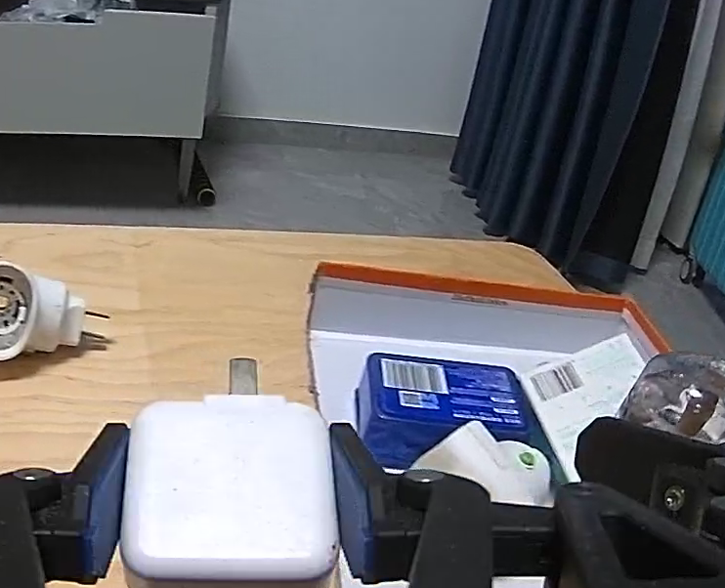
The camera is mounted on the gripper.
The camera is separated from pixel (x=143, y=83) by 117.3 cm.
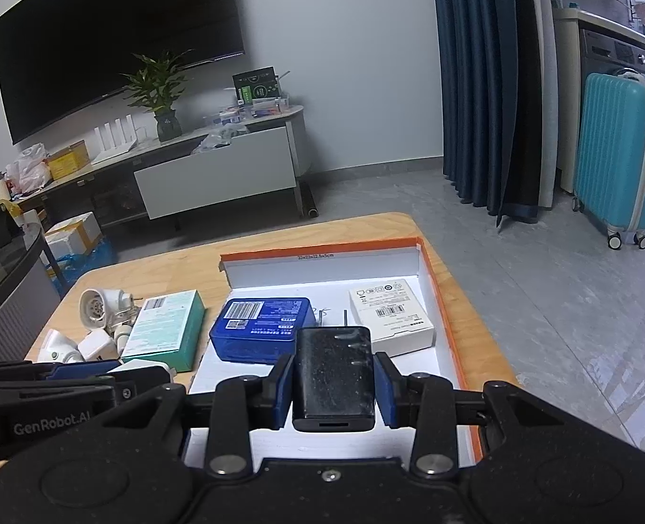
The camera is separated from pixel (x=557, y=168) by 141.6 cm.
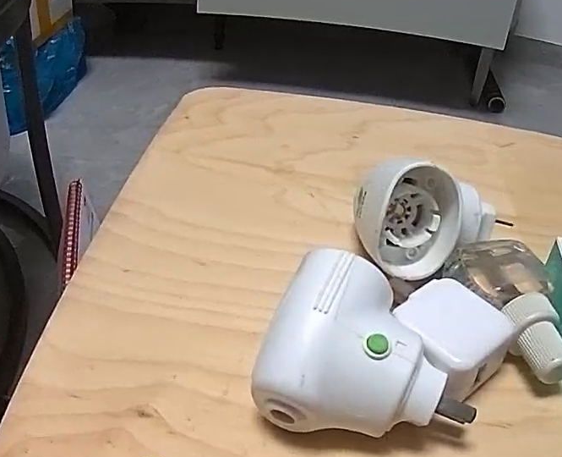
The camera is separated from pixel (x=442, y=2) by 108.2 cm.
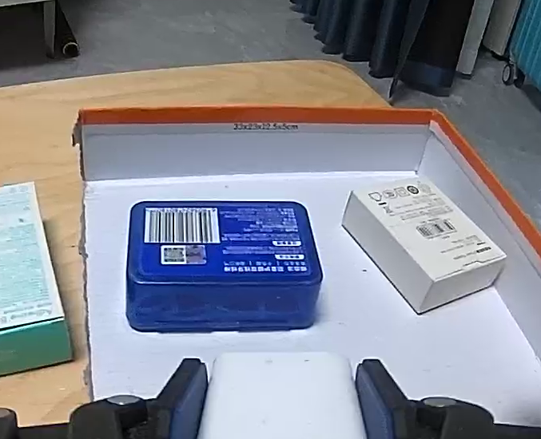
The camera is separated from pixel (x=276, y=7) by 167.0 cm.
